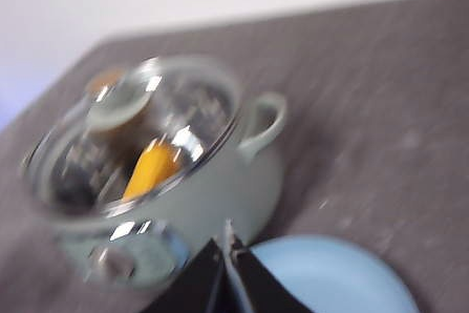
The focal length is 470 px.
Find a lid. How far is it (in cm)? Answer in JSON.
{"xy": [123, 132], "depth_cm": 56.7}
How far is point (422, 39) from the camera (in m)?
0.632
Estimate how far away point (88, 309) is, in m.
0.501
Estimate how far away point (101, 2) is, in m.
1.041
